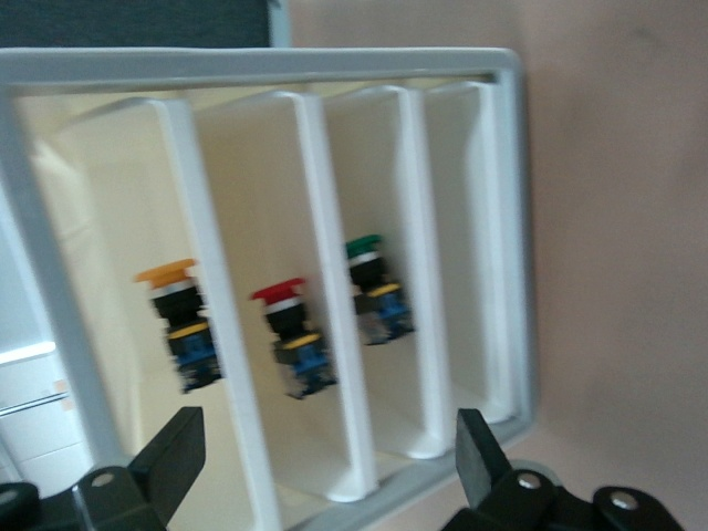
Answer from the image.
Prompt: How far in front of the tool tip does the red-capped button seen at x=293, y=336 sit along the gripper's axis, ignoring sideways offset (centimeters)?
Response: Roughly 12.3 cm.

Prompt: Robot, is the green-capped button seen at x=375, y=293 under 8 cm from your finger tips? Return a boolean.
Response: False

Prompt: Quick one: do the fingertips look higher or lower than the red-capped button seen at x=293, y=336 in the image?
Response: Lower.

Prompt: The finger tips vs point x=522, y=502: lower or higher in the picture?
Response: Higher.

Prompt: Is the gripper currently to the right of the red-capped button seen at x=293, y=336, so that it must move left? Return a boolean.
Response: True

